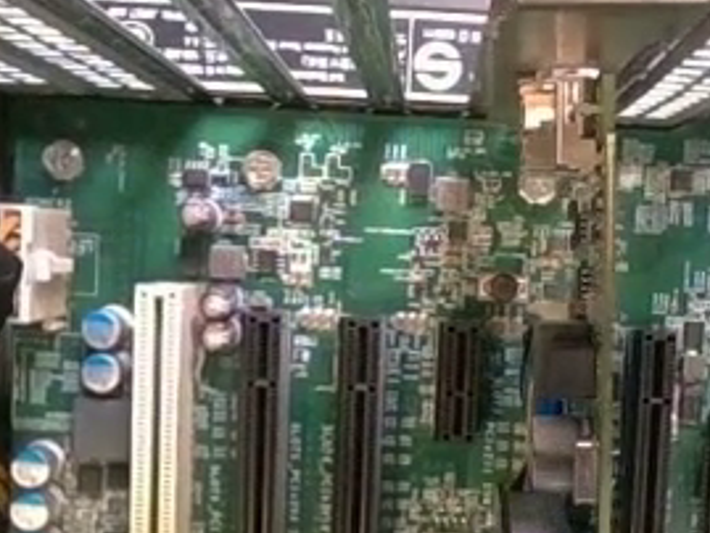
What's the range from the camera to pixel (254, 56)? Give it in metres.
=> That's 0.178 m.
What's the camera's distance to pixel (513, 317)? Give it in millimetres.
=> Its depth is about 222 mm.
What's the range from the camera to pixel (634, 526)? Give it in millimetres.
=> About 212 mm from the camera.
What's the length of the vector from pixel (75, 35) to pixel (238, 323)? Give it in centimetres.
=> Looks like 7.6 cm.
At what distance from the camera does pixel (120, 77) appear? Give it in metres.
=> About 0.202 m.
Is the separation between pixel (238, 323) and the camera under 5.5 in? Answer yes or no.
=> no
